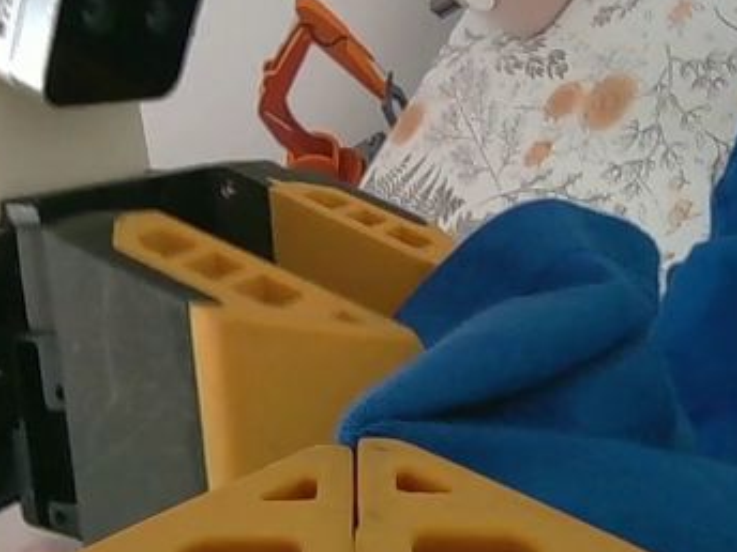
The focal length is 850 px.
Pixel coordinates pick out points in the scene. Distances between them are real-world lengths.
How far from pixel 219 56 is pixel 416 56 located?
7.44 inches

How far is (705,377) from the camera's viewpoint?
13.57 inches

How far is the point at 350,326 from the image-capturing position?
13.8 cm

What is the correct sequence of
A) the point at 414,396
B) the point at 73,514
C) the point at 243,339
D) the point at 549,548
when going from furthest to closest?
the point at 73,514
the point at 243,339
the point at 414,396
the point at 549,548

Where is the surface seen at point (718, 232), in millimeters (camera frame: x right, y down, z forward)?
(161, -21, 391)

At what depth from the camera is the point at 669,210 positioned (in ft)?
1.418

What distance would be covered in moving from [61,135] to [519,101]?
0.438m

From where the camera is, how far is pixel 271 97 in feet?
2.407

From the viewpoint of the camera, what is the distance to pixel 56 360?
6.23 inches

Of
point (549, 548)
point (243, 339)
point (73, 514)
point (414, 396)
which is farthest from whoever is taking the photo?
point (73, 514)

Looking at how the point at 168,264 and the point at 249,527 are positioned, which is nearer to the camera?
the point at 249,527

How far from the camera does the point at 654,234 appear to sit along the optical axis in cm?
43.4

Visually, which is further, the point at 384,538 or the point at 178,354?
the point at 178,354

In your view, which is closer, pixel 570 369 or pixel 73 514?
pixel 570 369

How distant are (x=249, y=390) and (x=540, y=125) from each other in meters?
0.450

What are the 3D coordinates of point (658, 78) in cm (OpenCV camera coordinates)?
(16.7, -11.4, 47.8)

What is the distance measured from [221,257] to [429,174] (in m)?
0.486

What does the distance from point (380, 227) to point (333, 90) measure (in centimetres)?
58.5

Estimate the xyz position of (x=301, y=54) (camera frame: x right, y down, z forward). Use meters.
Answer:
(-0.060, -0.197, 0.732)

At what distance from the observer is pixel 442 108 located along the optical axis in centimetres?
65.7

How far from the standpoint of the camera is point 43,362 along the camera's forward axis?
0.529ft

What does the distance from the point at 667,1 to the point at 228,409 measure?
46.1 centimetres

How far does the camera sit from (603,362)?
0.124 metres
